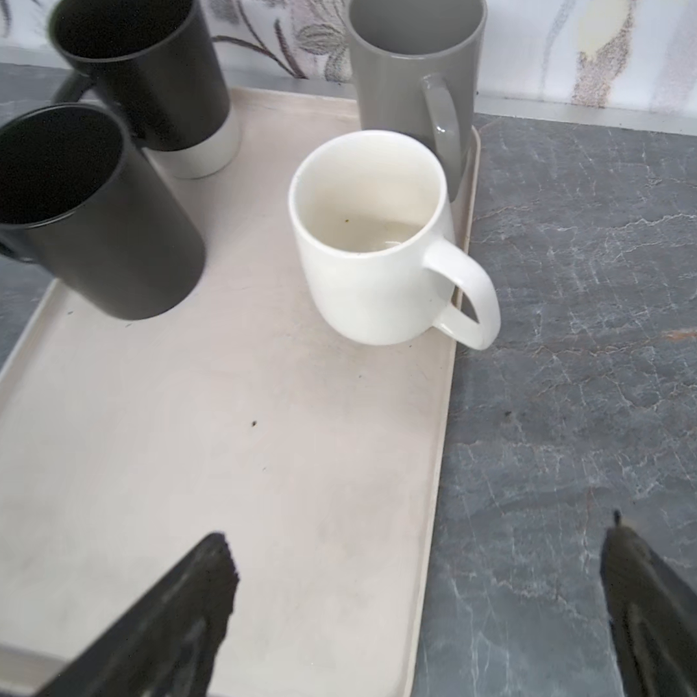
Tell me if the tray at (x=183, y=424) is on the right or left side of the gripper as shown in the photo. Left
Against the tray at (x=183, y=424), is the white mug positioned right or left in this shot? Right
With the white mug as the reference, is the tray at (x=183, y=424) down or up on screen? Down
